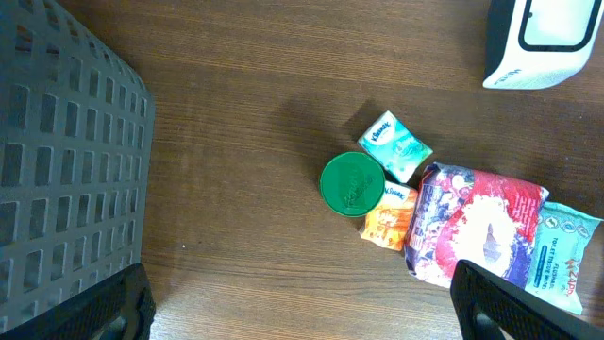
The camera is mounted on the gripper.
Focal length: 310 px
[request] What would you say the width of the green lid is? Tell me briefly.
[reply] The true width of the green lid is 0.064 meters.
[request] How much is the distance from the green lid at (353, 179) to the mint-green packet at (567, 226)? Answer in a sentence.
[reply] The 3D distance between the green lid at (353, 179) and the mint-green packet at (567, 226) comes to 0.255 meters.
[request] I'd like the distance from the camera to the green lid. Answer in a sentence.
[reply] The camera sees the green lid at a depth of 0.310 meters.
